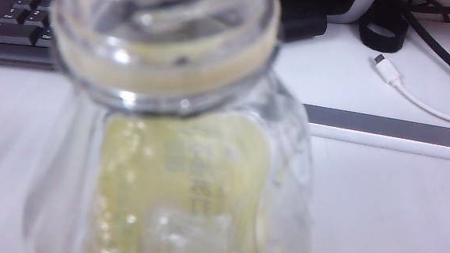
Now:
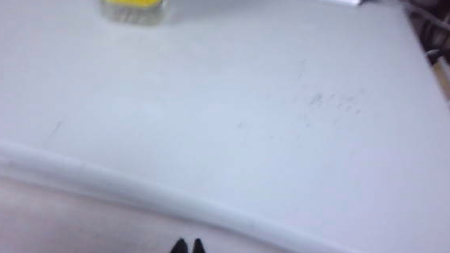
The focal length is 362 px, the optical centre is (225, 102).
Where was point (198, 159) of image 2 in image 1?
out of view
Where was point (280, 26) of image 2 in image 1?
out of view
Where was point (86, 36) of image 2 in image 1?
out of view
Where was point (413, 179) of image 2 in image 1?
out of view
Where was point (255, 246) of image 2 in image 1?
out of view
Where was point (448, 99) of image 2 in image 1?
out of view
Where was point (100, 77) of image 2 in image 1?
out of view
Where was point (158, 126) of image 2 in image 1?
out of view
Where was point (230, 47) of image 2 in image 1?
out of view
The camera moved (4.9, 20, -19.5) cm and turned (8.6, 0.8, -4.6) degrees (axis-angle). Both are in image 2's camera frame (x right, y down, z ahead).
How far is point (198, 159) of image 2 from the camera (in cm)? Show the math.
Match in image 1: out of view, so can't triangulate
Estimated depth ~ 20.7 cm
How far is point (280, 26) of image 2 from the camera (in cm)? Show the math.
Match in image 1: out of view, so can't triangulate
Estimated depth ~ 34.9 cm
